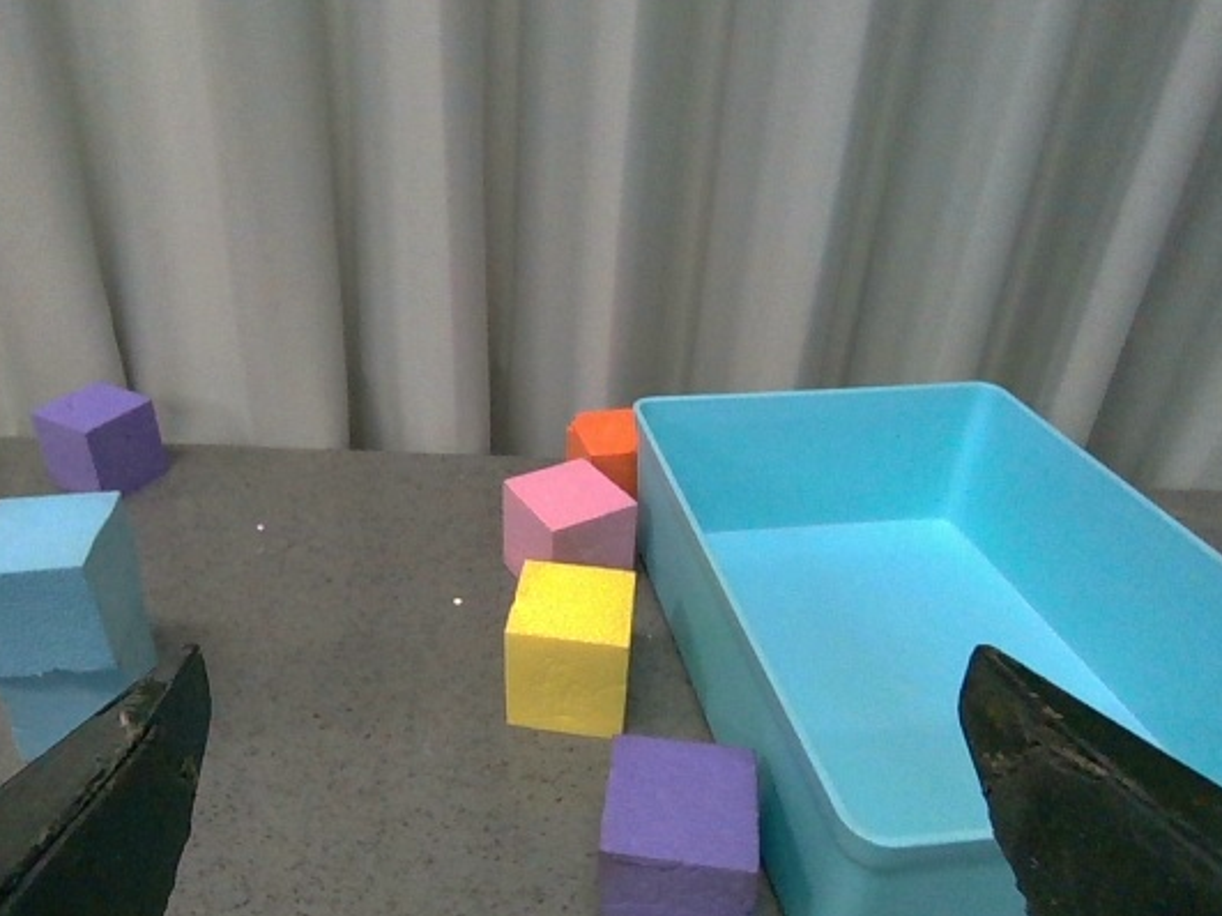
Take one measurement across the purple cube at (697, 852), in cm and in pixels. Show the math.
Real size ≈ 5.8 cm
Edges: (599, 844), (759, 858)
Size in the image = √((759 − 599)² + (858 − 844)²) = 161 px
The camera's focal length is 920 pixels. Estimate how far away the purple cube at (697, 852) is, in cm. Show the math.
Depth = focal length × real size ÷ size in the image = 920 × 5.8 ÷ 161 = 33.1 cm
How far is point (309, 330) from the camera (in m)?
0.677
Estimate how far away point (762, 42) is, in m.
0.602
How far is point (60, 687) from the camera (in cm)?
42.1
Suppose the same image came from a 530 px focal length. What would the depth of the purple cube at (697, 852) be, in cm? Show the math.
Depth = focal length × real size ÷ size in the image = 530 × 5.8 ÷ 161 = 19.1 cm
